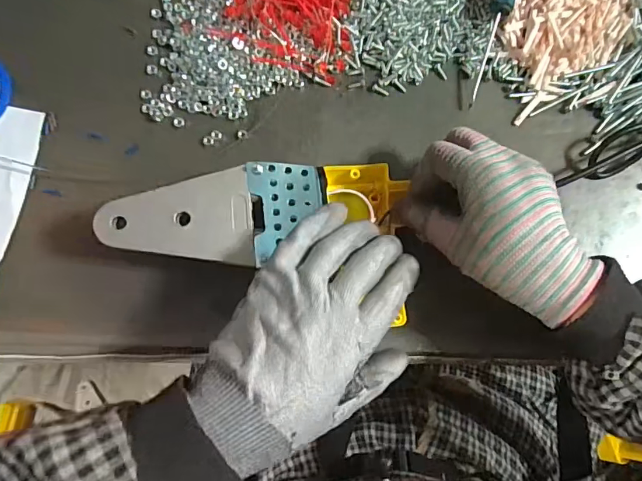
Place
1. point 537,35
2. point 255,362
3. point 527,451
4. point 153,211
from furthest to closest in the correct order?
point 527,451
point 537,35
point 153,211
point 255,362

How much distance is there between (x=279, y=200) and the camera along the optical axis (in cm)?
30.0

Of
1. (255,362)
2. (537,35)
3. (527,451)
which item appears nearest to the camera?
(255,362)

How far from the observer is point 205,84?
34.4 cm

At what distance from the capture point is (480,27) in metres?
0.34

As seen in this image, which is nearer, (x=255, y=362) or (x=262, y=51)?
(x=255, y=362)

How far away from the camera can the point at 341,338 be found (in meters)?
0.24

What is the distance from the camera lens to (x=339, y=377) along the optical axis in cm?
23.8

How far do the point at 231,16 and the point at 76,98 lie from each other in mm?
127

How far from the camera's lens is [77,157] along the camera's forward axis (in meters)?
0.35

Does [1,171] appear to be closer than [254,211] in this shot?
No

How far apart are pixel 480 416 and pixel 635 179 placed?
260 millimetres

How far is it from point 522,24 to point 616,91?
0.314ft

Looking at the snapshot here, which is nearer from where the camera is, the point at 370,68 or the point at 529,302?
the point at 529,302

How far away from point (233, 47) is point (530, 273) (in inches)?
10.46

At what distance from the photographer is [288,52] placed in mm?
347

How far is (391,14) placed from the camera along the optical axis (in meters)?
0.34

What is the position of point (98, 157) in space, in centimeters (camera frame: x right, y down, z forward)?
(-15.8, -6.2, 35.5)

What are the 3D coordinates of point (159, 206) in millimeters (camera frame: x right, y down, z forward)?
(-98, -22, 298)

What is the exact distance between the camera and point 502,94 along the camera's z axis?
0.34 meters

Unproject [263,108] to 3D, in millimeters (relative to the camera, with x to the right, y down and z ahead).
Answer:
(-40, -100, 347)

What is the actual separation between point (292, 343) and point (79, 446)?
0.335 feet

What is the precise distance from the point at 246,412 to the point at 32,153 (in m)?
0.25
